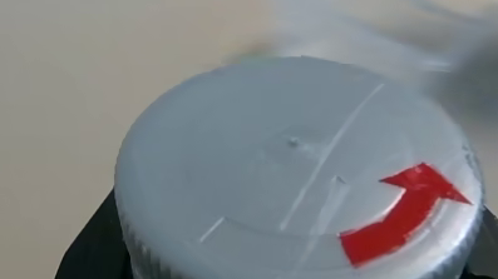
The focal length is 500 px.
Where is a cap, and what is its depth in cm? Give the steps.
Position in the image: (300, 197)
Endpoints: (116, 199), (482, 199)
Size in the image = 482 − 116 = 366 px
Real size ≈ 5.6 cm
Depth = focal length × real size / size in the image = 500 × 5.6 / 366 = 7.7 cm
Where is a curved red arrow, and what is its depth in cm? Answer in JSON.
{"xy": [425, 187], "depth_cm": 7.4}
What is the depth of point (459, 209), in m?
0.072
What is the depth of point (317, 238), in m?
0.069
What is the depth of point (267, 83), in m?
0.091
